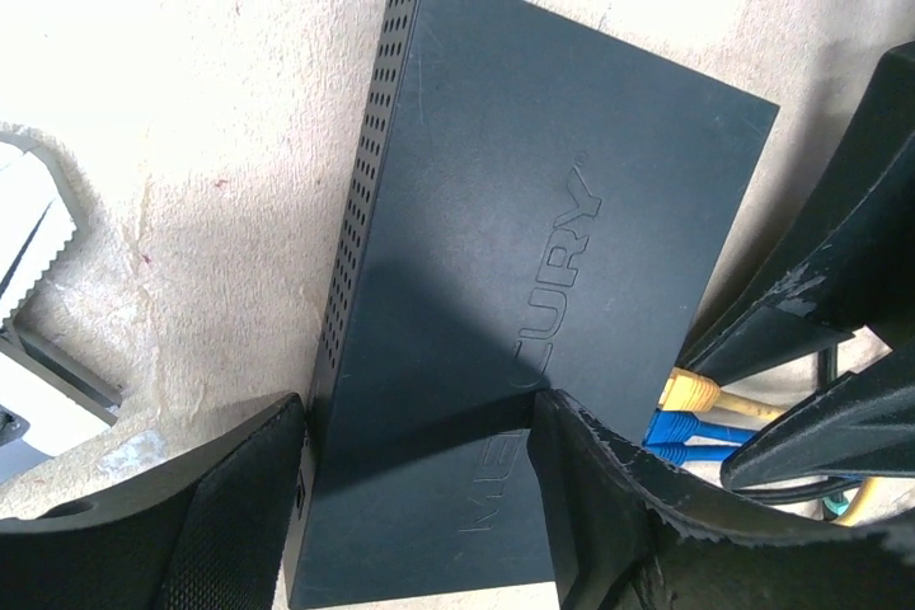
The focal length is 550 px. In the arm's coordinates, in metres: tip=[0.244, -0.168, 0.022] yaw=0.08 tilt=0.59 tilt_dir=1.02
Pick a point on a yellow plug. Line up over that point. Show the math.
Yellow plug: pixel (694, 394)
Where the gripper would land: (429, 399)
Offset right in the picture ≈ 0.093 m
Offset up in the picture ≈ -0.016 m
Picture right, in the arm's axes = (cos(yaw), sin(yaw)) = (cos(0.08), sin(0.08)) = (0.997, 0.080)
Picture up, in the arm's axes = (-sin(yaw), cos(yaw)) = (-0.080, 0.997)
Move = offset right · picture right + offset up · picture up = 0.093 · (0.997, 0.080) + (-0.016) · (-0.080, 0.997) = (0.094, -0.009) m
Target = tip + move = (0.244, -0.168) + (0.094, -0.009) = (0.338, -0.177) m
Distance to move = √(0.094² + (-0.009)²) = 0.094 m
Lined up to begin with (within 0.02 m)? 0.094 ≥ 0.02, so no
